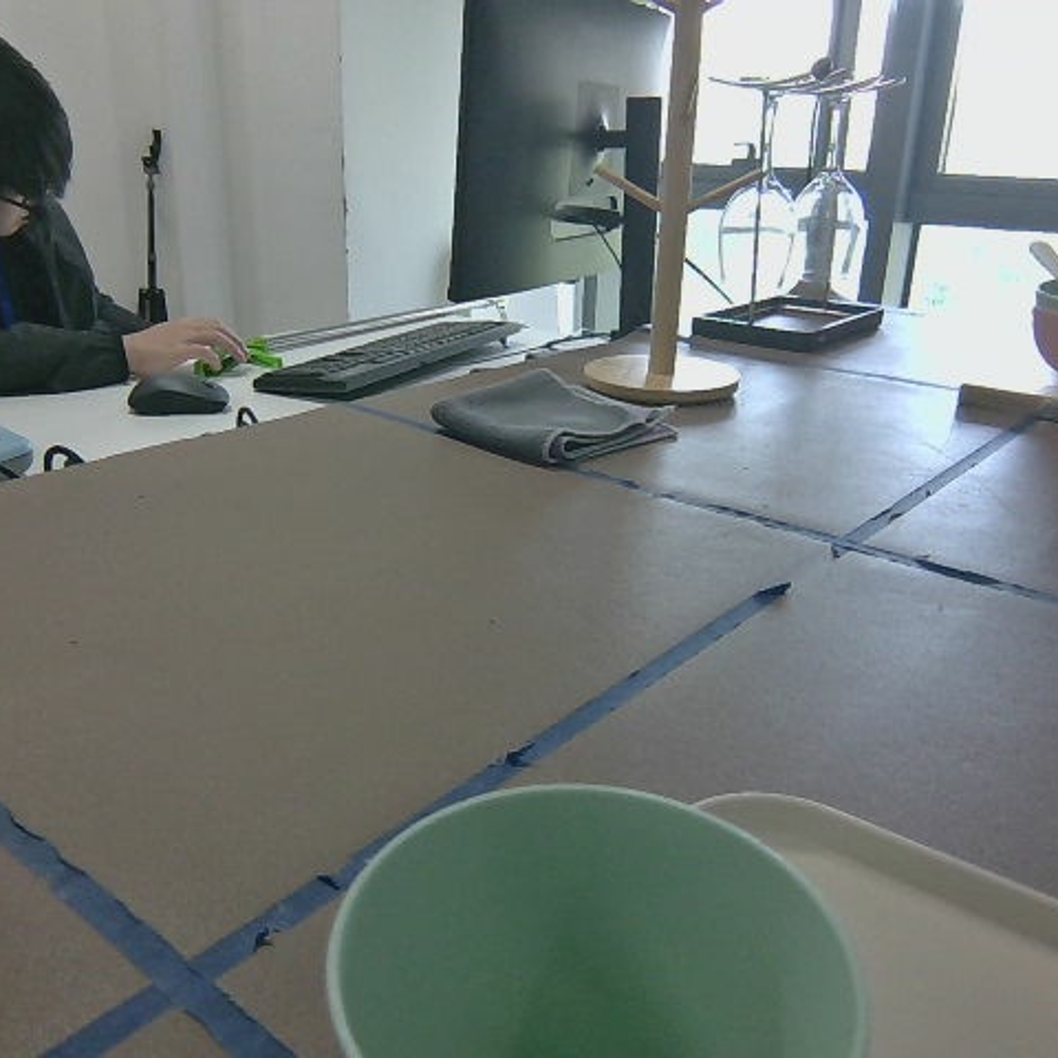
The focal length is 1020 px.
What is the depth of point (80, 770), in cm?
33.5
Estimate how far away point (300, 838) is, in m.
0.31
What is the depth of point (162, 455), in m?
0.64
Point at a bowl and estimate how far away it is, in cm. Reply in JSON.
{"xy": [536, 920], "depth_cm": 21.7}
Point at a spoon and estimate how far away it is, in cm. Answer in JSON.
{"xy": [1045, 254], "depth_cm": 85.4}
